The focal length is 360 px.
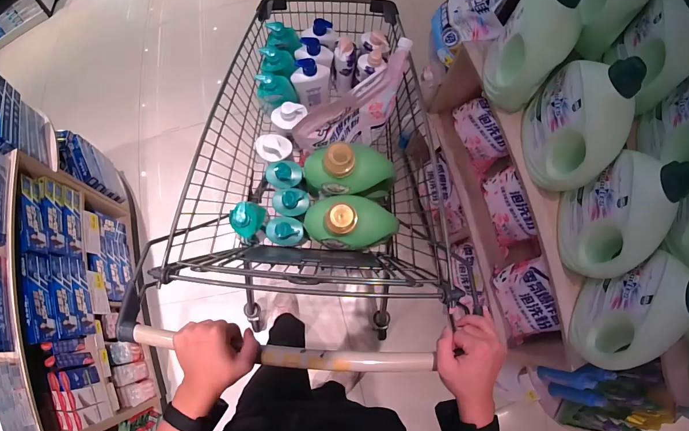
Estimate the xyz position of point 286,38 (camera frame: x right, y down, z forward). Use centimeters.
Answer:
(-14.6, -45.8, 83.0)

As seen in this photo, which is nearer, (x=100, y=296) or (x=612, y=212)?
(x=612, y=212)

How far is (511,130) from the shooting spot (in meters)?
0.706

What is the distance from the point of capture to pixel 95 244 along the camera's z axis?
1012mm

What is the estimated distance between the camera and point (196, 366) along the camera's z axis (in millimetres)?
367

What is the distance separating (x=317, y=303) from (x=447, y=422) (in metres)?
1.013

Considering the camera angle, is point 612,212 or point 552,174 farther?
point 552,174

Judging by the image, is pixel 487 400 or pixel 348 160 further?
pixel 348 160

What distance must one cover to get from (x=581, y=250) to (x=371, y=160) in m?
0.476

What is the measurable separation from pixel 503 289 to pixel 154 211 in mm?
1446

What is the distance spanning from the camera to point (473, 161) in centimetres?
102.5

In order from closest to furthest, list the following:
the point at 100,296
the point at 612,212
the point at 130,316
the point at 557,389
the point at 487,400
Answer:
the point at 487,400 → the point at 130,316 → the point at 612,212 → the point at 557,389 → the point at 100,296

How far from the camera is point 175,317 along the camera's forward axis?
1.350 m

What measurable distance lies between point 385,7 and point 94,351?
133.6cm

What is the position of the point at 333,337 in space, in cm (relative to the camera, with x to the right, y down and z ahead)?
(-4.0, 48.9, 136.2)

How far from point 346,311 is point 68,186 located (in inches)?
44.99

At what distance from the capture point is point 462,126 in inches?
40.36

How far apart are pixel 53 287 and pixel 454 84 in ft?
4.169

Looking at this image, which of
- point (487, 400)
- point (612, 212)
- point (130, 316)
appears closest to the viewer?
point (487, 400)

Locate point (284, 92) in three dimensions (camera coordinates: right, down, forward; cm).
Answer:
(-14.9, -30.7, 83.5)

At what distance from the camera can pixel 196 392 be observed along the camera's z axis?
0.357m

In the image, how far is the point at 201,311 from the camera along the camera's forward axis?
4.247ft

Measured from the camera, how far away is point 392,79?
0.696m
